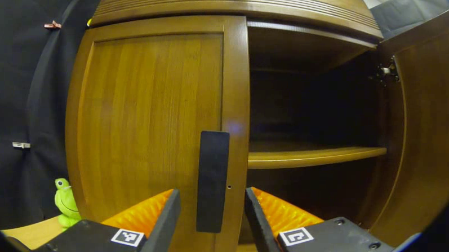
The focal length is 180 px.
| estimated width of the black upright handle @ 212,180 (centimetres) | 3.1 |
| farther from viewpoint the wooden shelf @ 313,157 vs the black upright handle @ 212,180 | wooden shelf |
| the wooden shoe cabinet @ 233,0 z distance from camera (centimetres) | 24.0 |
